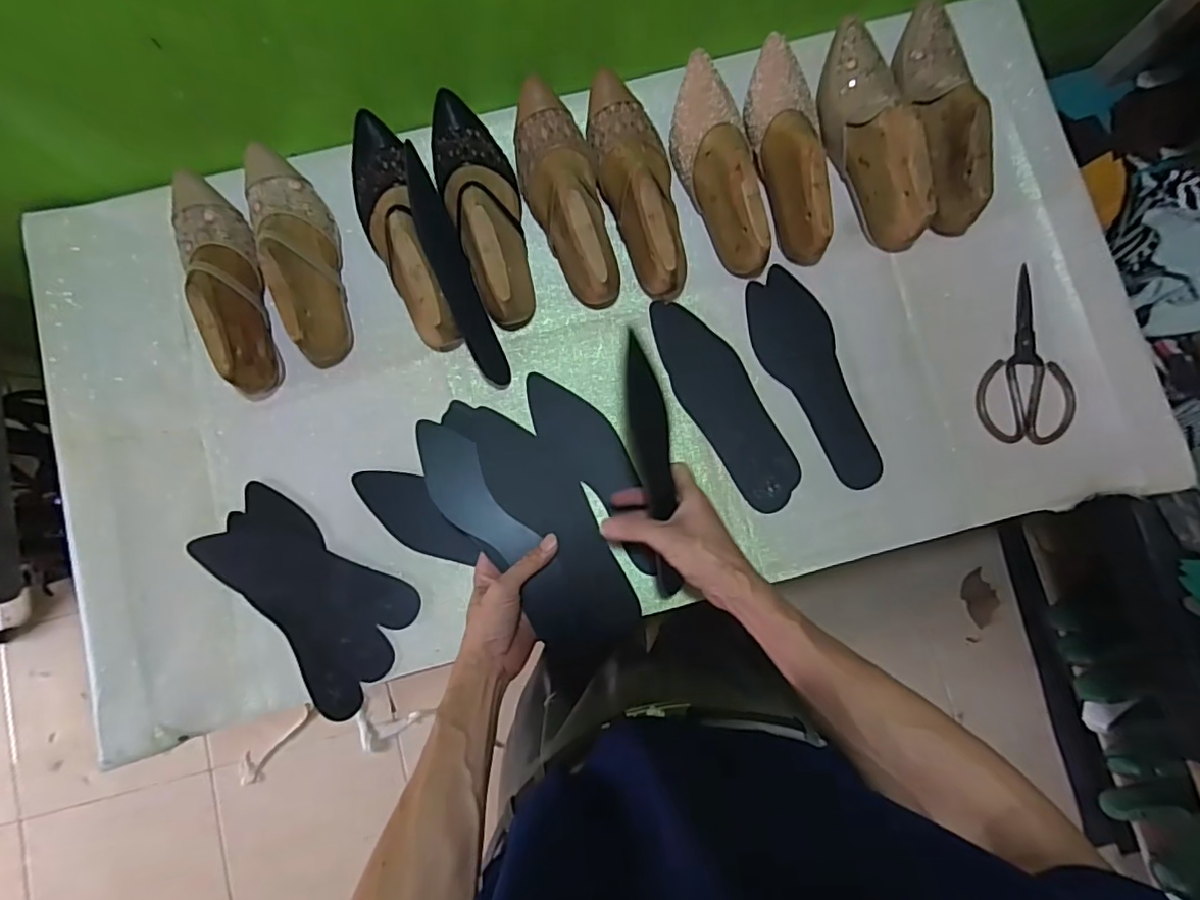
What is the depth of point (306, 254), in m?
0.597
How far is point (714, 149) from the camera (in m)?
0.616
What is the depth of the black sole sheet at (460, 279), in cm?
64.0
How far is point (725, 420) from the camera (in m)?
0.673
